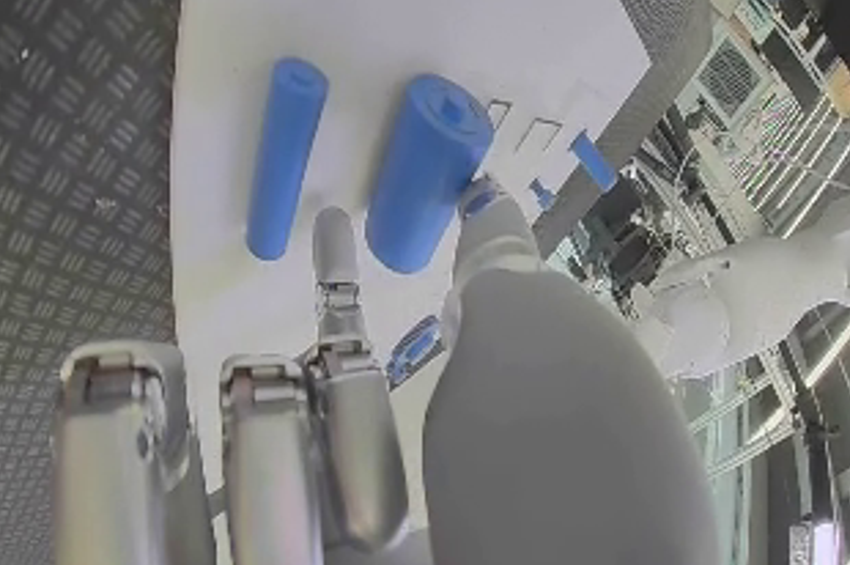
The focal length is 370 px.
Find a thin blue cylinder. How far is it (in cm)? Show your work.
Position in the image: (289, 154)
Edge pixels: (255, 257), (304, 60)
Span in pixels = sqrt((304 - 255)^2 + (257 - 60)^2) = 203 px
True span ≈ 5.0 cm
Distance = focal length * true span / span in pixels = 370 * 5.0 / 203 = 9.1 cm
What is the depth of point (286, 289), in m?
0.162
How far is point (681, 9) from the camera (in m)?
0.244
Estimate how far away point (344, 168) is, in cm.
13.2
